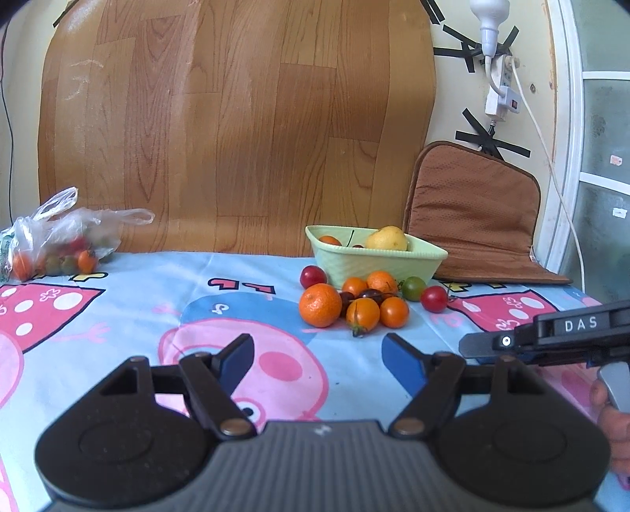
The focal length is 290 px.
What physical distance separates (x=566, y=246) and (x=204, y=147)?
0.813m

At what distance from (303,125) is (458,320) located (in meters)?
0.359

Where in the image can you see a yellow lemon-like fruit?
[388,238]

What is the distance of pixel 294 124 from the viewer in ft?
1.376

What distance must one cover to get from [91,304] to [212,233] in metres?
0.257

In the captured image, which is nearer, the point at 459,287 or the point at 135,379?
the point at 135,379

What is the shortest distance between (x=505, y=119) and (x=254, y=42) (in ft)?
1.625

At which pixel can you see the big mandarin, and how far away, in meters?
(320,305), 0.253 meters

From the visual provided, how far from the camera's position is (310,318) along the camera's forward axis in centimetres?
25.4

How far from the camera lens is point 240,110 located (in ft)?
1.303

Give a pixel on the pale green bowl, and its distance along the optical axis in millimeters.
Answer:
(377, 258), 321 millimeters

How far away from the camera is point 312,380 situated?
19.5 centimetres

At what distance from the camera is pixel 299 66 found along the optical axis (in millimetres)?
379

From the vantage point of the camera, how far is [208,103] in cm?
38.4

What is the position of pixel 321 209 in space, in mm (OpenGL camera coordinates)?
(-1, 105, -499)

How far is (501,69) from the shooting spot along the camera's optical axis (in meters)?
0.395

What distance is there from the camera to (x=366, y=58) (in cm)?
38.6

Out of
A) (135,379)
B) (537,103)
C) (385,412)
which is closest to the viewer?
(135,379)

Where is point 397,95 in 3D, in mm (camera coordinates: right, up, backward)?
(125, 290, -414)

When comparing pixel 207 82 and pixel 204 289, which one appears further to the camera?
pixel 207 82

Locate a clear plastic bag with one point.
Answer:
(59, 240)
